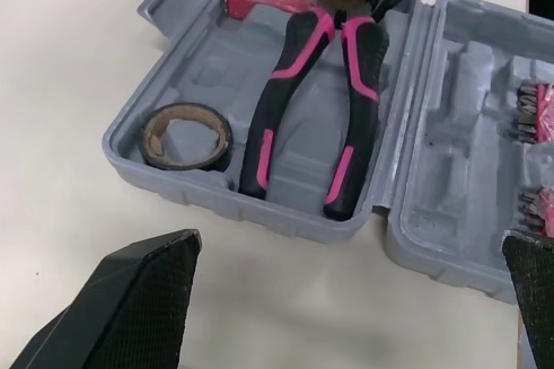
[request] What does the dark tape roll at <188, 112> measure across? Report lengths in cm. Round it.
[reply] around 4 centimeters
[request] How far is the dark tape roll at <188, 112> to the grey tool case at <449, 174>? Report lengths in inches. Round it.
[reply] around 5 inches
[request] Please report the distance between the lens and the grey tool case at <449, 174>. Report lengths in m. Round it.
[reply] around 0.22 meters
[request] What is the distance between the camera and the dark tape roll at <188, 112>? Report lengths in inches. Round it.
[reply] around 8 inches
